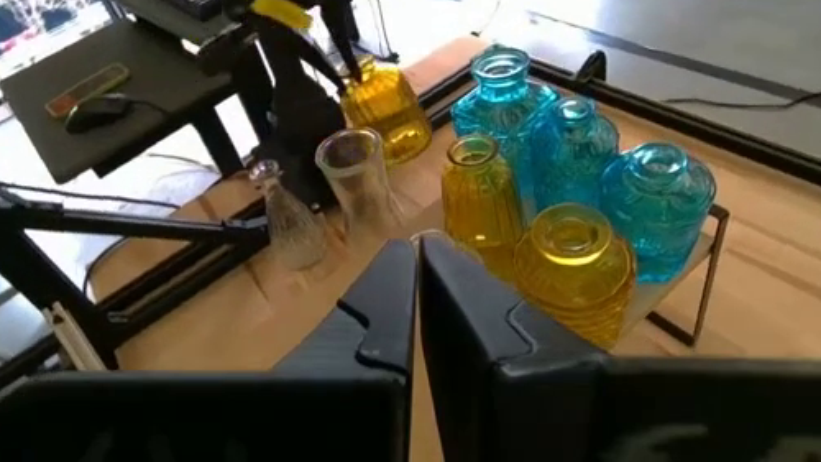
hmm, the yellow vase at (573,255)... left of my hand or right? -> Right.
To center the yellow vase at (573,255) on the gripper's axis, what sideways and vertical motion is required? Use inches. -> 4.3 inches right, then 4.0 inches down.
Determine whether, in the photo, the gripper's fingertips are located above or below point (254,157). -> Below.
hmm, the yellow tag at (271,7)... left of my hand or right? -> Left.
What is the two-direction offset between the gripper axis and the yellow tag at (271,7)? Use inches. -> 2.9 inches left, then 1.1 inches up.
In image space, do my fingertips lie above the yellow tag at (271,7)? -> No.
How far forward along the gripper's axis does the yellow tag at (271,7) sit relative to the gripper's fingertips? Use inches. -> 11.3 inches.
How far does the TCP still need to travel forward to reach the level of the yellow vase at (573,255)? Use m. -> 0.173 meters.
